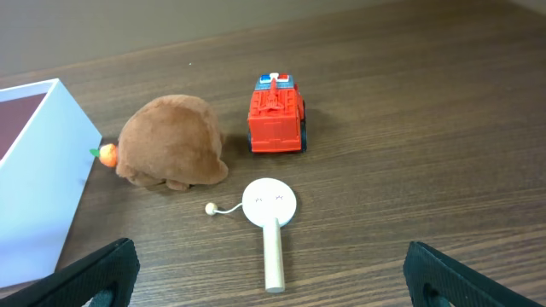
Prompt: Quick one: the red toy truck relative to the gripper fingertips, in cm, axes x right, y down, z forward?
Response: [0.7, -5.4, 17.6]

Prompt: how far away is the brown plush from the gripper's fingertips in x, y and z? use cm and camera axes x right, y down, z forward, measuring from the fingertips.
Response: [-9.0, -4.8, 16.0]

